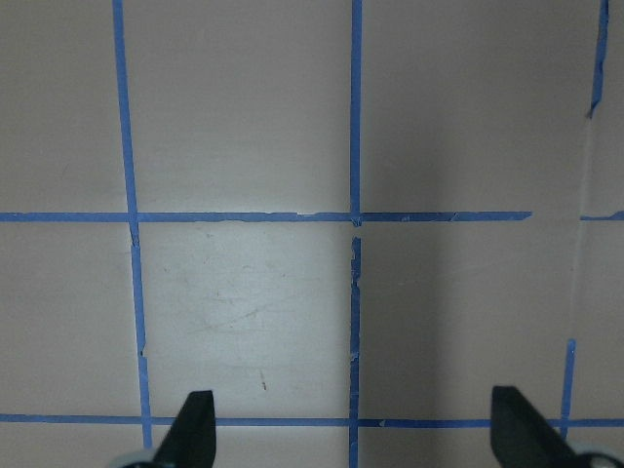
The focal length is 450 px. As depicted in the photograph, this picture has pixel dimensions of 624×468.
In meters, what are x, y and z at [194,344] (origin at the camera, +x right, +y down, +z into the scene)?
(-0.136, 0.123, 0.511)

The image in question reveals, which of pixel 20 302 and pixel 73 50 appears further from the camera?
pixel 20 302

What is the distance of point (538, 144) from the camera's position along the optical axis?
1.534 feet

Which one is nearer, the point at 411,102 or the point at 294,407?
the point at 411,102

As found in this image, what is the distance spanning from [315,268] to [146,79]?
10.39 inches

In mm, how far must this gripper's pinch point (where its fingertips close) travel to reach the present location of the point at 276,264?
339

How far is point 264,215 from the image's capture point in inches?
19.09

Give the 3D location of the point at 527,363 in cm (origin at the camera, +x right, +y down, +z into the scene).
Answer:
(23.9, 14.3, 50.7)

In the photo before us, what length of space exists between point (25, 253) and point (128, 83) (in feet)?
0.721

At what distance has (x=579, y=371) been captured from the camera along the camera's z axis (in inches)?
19.97

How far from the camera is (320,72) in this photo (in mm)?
460

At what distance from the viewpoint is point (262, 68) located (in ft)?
1.512

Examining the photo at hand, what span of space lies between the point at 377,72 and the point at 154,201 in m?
0.270

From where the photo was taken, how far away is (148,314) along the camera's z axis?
506 millimetres

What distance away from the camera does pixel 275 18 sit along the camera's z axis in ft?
1.485

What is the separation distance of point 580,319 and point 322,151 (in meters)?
0.338

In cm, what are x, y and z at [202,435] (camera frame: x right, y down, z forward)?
(-3.3, 5.8, 13.1)

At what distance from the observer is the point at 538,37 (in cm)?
45.1

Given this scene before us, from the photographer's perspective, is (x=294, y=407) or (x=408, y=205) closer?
(x=408, y=205)

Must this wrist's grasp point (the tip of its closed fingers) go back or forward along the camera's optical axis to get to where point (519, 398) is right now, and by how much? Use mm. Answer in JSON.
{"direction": "back", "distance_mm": 27}

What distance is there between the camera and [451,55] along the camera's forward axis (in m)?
0.455

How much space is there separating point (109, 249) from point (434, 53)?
0.400m

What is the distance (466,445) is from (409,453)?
0.066 metres

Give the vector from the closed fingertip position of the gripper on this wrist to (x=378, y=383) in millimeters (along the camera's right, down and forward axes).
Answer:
(60, 111, 354)

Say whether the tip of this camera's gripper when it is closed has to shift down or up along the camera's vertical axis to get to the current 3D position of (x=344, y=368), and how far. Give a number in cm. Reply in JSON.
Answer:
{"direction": "down", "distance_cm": 9.2}
